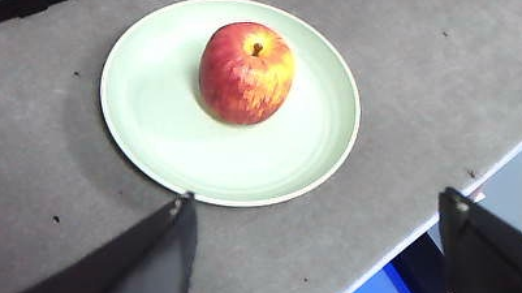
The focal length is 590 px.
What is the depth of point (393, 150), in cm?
49.7
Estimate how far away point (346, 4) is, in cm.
59.1
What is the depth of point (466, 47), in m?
0.596
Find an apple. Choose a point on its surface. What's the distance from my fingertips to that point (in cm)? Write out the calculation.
Where the fingertips would meet: at (319, 209), depth ≈ 13.3 cm
Apple: at (246, 73), depth ≈ 42.3 cm
Ahead = object depth − fingertip depth = 42.3 − 13.3 = 29.0 cm
Right of the fingertips ≈ -5.2 cm
Down from the fingertips ≈ -3.9 cm
Distance = √(ahead² + right² + down²) = √(29.0² + (-5.2)² + (-3.9)²) = 29.7 cm
